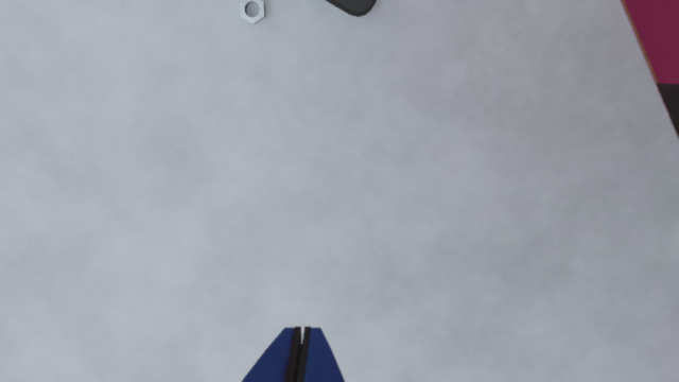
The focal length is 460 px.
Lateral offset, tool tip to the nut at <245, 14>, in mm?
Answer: The lateral move that lines the hand up with the nut at <245, 14> is 43 mm to the left.
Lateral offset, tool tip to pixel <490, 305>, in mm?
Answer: The lateral move that lines the hand up with pixel <490, 305> is 108 mm to the right.
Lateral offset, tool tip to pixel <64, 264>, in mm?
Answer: The lateral move that lines the hand up with pixel <64, 264> is 168 mm to the left.
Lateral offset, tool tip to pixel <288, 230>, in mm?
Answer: The lateral move that lines the hand up with pixel <288, 230> is 24 mm to the left.
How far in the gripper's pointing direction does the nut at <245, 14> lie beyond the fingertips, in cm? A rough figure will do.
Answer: Moving straight along its axis, the tool tip reaches the level of the nut at <245, 14> after 16 cm.
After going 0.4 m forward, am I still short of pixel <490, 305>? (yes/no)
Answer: no
